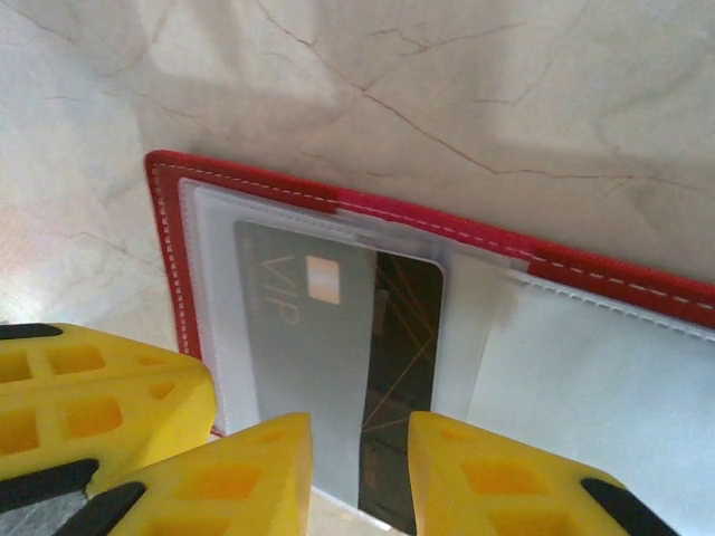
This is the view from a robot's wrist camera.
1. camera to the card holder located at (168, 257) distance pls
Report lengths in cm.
13.4 cm
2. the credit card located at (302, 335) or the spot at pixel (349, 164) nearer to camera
The spot at pixel (349, 164)
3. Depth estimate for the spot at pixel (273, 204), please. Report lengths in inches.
4.2 in
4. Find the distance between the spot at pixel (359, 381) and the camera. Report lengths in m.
0.111 m
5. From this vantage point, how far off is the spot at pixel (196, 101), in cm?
11.1 cm
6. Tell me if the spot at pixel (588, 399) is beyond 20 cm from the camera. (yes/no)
No
